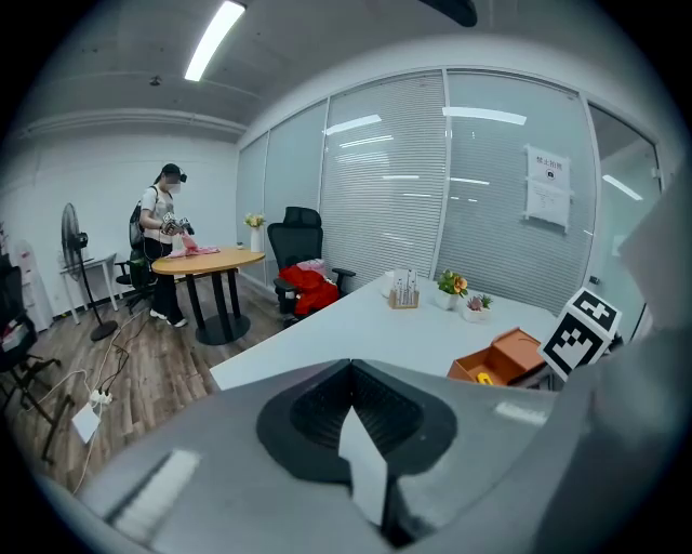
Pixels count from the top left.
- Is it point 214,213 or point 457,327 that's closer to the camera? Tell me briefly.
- Point 457,327 is closer.
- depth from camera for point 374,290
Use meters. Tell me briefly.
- Around 0.69 m.
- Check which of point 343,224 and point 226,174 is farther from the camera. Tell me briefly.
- Point 226,174, it's more distant.
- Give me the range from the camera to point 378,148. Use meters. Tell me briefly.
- About 1.02 m from the camera.
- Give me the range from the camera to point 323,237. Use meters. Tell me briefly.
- Around 1.49 m.
